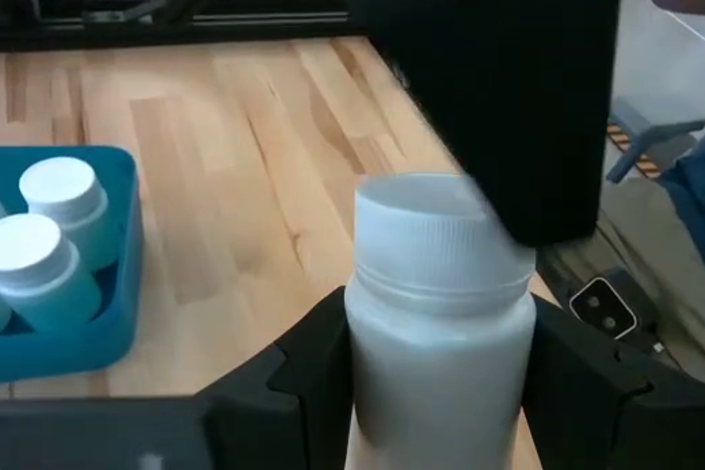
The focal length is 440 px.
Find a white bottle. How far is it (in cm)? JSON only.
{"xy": [441, 312], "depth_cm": 7.7}
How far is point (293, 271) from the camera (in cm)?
33.5
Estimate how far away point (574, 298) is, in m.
0.345
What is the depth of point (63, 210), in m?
0.244
